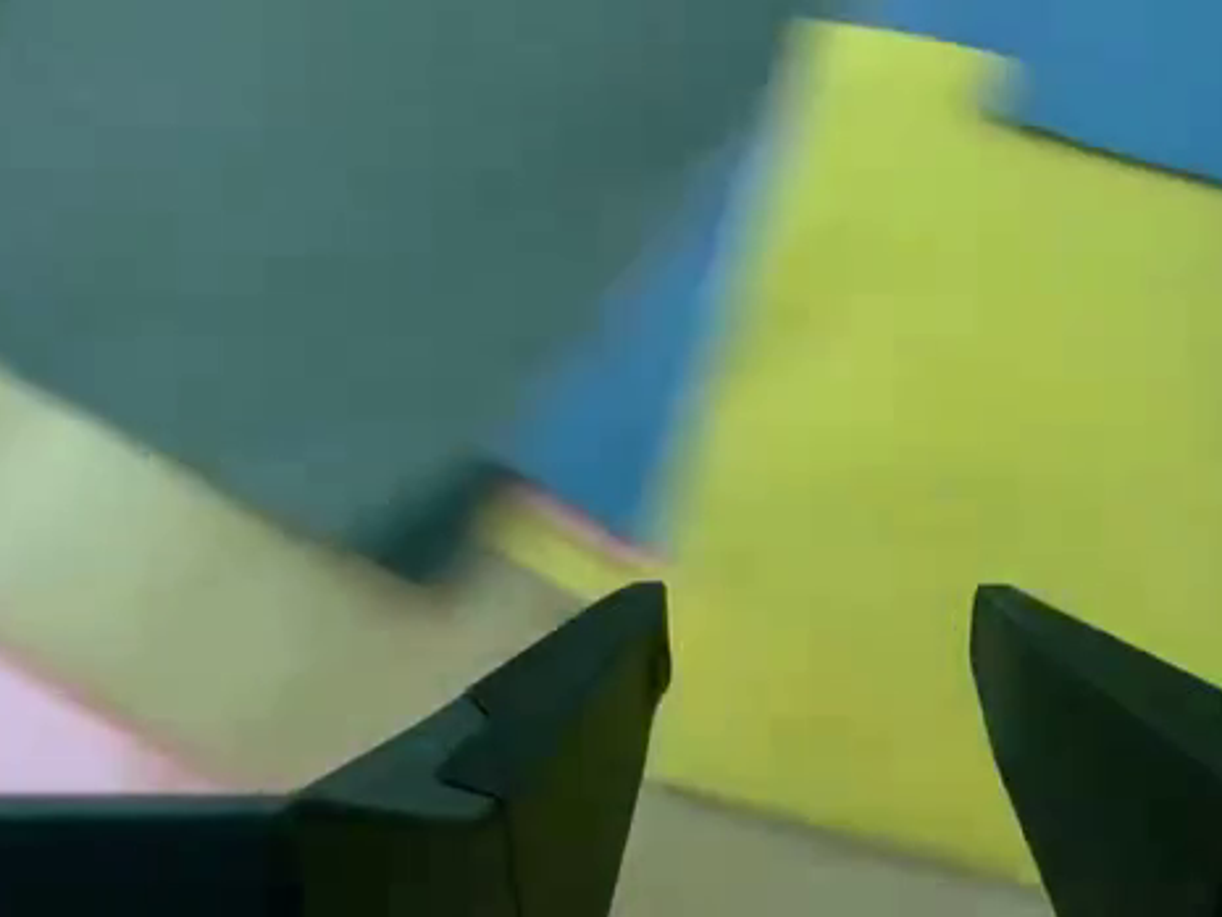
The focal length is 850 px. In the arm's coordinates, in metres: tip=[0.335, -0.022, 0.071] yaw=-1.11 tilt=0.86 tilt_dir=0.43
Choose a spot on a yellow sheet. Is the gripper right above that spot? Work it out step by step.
Yellow sheet: pixel (1070, 450)
Going straight down, the gripper lands at: (772, 753)
Gap right in the picture ≈ 0.076 m
Gap up in the picture ≈ 0.072 m
Picture right, in the arm's axes = (cos(yaw), sin(yaw)) = (cos(-1.11), sin(-1.11)) = (0.445, -0.896)
Picture up, in the arm's axes = (-sin(yaw), cos(yaw)) = (0.896, 0.445)
Move = gap right × picture right + gap up × picture up = 0.076 × (0.445, -0.896) + 0.072 × (0.896, 0.445) = (0.098, -0.036) m
Target = tip + move = (0.335, -0.022) + (0.098, -0.036) = (0.433, -0.058) m
Distance to move = √(0.098² + (-0.036)²) = 0.104 m
Lined up (within 0.02 m)? 0.104 ≥ 0.02, so no
